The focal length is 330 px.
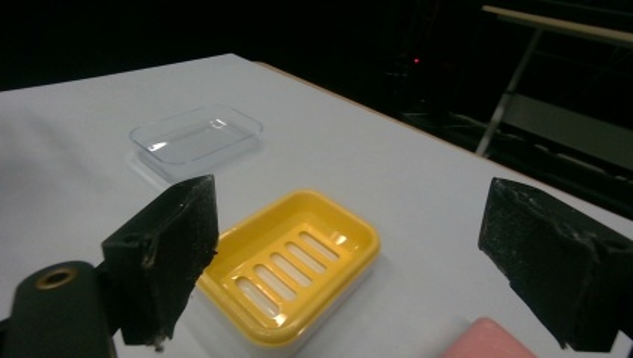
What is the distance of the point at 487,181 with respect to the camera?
0.413m

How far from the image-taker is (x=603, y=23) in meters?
1.086

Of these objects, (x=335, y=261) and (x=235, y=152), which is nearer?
(x=335, y=261)

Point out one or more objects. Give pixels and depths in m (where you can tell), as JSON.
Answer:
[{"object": "clear tray", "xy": [196, 137]}, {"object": "soap", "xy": [490, 339], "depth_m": 0.207}, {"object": "yellow dish", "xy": [291, 264], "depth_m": 0.259}]

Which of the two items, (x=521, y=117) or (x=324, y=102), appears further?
(x=521, y=117)

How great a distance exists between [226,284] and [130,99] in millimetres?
374

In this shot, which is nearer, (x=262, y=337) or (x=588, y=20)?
(x=262, y=337)

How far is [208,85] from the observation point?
0.551 m

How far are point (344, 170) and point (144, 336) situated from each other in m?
0.336

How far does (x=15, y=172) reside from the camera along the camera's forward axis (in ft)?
1.047

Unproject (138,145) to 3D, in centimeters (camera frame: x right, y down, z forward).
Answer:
(-20.2, -3.8, 36.6)

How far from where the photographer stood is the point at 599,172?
1.747m

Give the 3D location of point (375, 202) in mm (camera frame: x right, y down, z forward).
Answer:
(64, 25, 352)

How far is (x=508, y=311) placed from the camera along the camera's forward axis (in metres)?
0.260

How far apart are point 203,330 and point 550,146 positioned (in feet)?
7.231

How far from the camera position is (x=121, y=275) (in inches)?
2.35

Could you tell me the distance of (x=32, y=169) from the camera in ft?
1.071

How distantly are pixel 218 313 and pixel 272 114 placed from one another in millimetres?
328
